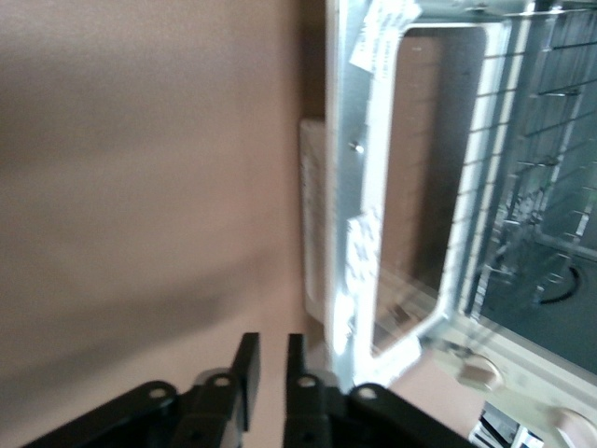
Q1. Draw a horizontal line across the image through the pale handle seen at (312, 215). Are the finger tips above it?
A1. no

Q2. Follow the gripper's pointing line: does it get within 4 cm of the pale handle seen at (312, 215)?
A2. no

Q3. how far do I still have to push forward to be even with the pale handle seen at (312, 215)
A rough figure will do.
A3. about 3 in

